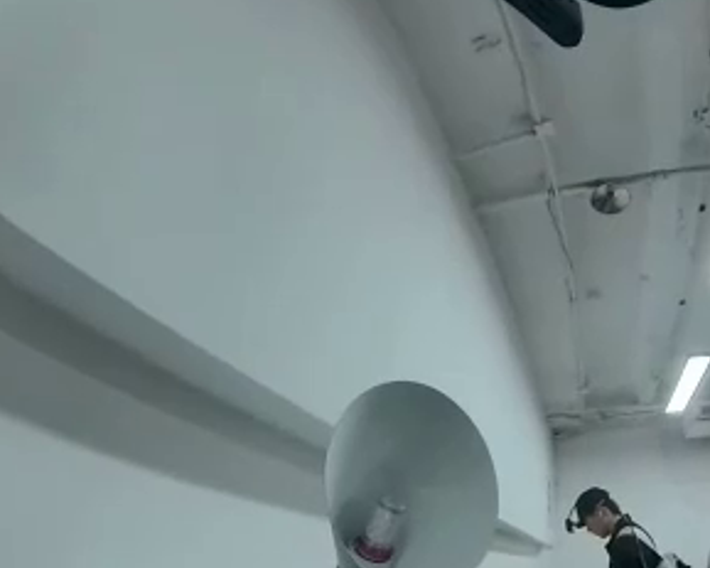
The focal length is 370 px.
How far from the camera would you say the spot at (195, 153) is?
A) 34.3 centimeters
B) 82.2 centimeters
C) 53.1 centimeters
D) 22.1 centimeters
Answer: C
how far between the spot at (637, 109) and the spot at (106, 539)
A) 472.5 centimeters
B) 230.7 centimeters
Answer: B
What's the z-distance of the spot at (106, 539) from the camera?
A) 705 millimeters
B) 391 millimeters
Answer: B
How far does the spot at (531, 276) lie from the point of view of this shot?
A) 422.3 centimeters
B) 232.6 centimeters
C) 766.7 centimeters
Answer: B
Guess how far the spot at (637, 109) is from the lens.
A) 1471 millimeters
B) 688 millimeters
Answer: A
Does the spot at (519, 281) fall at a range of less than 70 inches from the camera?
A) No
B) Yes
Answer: A
